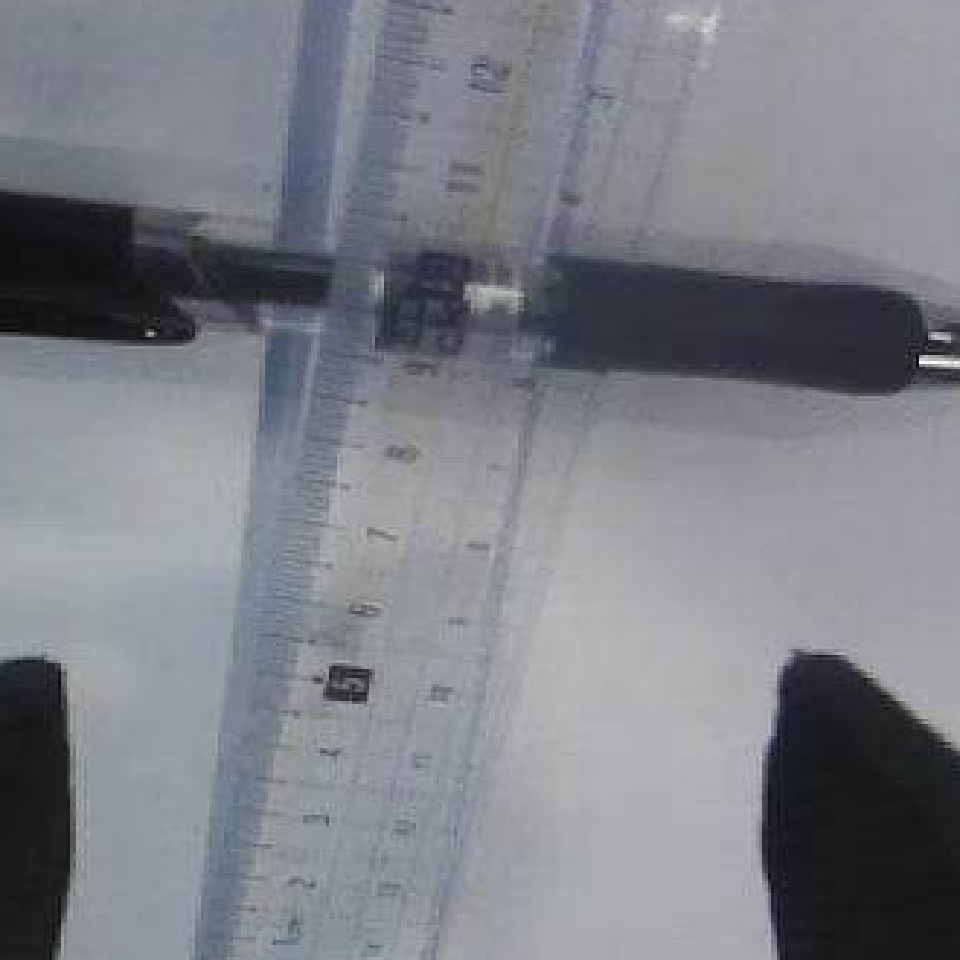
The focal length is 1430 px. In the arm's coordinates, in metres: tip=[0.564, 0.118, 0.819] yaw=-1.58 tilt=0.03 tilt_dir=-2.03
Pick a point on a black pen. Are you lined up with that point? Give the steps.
Black pen: pixel (277, 277)
Where the gripper would land: (406, 541)
Error right in the picture ≈ -0.013 m
Error up in the picture ≈ 0.031 m
Picture right, in the arm's axes = (cos(yaw), sin(yaw)) = (cos(-1.58), sin(-1.58)) = (-0.009, -1.000)
Picture up, in the arm's axes = (-sin(yaw), cos(yaw)) = (1.000, -0.009)
Move = error right × picture right + error up × picture up = -0.013 × (-0.009, -1.000) + 0.031 × (1.000, -0.009) = (0.031, 0.013) m
New position = tip + move = (0.564, 0.118) + (0.031, 0.013) = (0.595, 0.131) m
Distance to move = √(0.031² + 0.013²) = 0.034 m
Lined up (within 0.02 m)? 0.034 ≥ 0.02, so no
